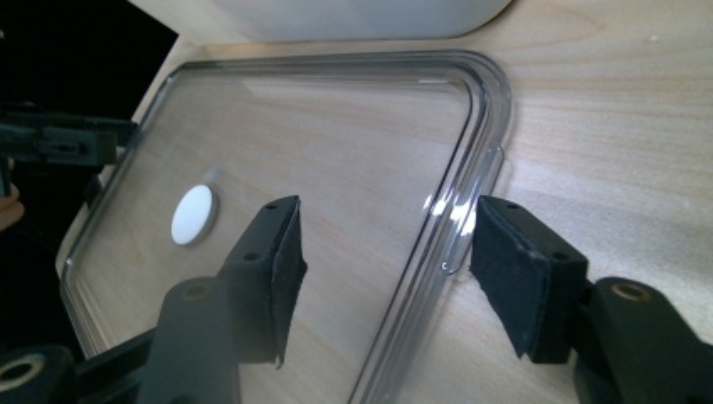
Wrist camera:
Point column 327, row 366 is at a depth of 12 cm.
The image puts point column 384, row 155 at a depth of 14 cm.
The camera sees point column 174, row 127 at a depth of 27 cm.
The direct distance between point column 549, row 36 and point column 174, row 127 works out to 25 cm.
